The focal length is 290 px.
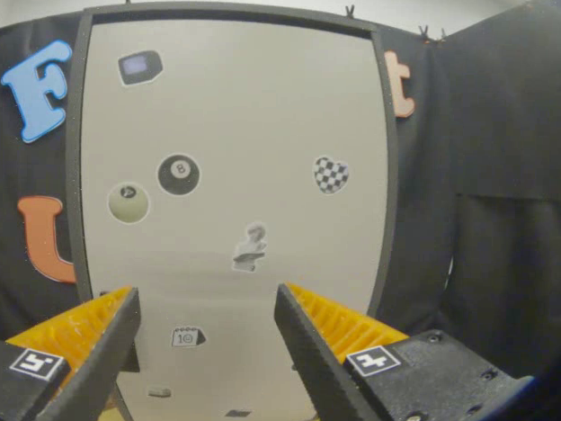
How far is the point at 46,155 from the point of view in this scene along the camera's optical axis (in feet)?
2.158

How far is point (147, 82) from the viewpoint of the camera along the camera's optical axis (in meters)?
0.273

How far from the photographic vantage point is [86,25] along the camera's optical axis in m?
0.234

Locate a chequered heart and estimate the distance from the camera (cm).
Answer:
[331,174], 35.6 cm

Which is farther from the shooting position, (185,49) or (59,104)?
(59,104)

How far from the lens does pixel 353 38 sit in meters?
0.343

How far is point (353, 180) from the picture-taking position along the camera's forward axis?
367 millimetres

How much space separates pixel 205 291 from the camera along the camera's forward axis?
1.090 ft

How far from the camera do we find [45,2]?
0.634 meters

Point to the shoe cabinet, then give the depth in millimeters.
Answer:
(235, 28), 292 millimeters

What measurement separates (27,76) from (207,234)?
3.064ft

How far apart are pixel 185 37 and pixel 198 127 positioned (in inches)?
5.19

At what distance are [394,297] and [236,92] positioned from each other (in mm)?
1095

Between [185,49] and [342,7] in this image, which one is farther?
[342,7]

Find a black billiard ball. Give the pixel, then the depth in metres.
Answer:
(179, 174), 0.301 metres

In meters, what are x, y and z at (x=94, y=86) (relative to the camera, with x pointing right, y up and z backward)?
(-0.202, 0.161, -0.255)

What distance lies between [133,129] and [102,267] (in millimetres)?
187

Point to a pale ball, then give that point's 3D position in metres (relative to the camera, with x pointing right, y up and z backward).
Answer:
(129, 202), at (-0.162, 0.007, -0.288)

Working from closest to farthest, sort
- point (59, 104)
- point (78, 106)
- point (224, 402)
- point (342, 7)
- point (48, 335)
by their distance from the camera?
point (48, 335) → point (78, 106) → point (224, 402) → point (59, 104) → point (342, 7)

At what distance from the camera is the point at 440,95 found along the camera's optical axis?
997 millimetres

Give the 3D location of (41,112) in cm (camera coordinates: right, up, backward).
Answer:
(-71.2, 34.0, -63.4)
